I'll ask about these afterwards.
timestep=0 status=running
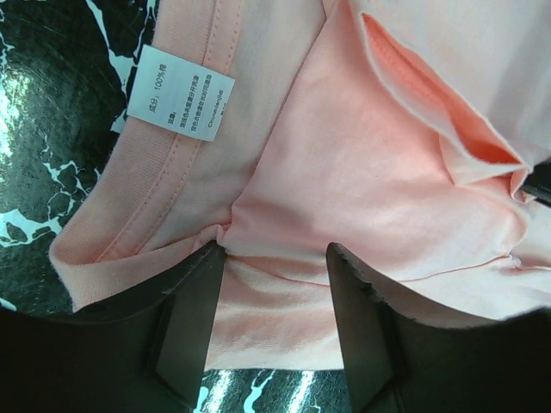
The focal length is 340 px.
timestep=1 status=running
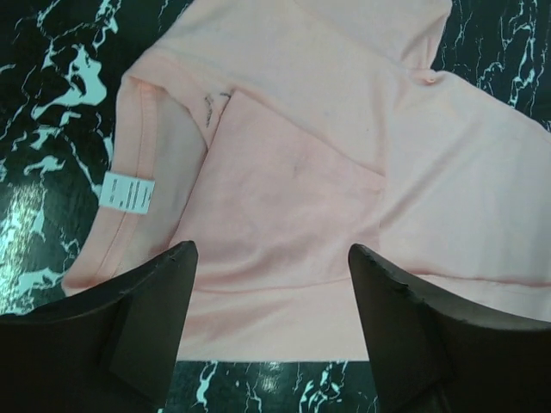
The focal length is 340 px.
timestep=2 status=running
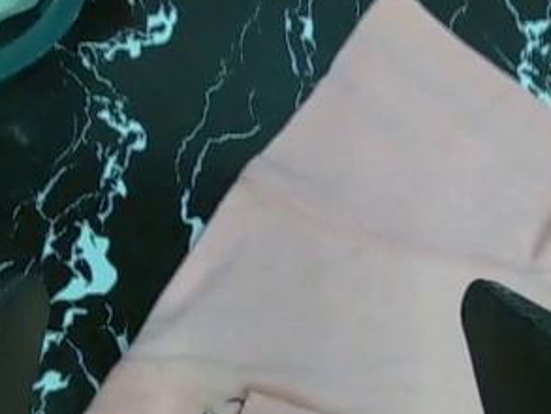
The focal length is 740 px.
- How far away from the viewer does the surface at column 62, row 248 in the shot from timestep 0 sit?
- I'd say 121 millimeters.
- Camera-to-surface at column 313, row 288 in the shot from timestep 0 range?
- 172 millimeters or so.
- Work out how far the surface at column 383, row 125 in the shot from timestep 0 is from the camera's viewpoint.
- Somewhere near 168 millimeters.
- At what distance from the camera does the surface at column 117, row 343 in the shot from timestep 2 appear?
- Depth: 376 millimeters.
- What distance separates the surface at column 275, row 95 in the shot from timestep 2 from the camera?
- Its depth is about 439 millimeters.
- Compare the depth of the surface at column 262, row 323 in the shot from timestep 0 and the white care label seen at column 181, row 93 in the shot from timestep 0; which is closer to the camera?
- The white care label seen at column 181, row 93 in the shot from timestep 0, by the look of it.
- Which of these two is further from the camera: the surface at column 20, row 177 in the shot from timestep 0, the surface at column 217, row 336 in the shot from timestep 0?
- The surface at column 217, row 336 in the shot from timestep 0 is the more distant one.
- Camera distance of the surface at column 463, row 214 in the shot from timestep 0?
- Approximately 212 millimeters.
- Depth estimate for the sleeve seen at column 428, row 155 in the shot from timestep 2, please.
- 451 millimeters from the camera.
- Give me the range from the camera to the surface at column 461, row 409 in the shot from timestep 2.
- 410 millimeters from the camera.
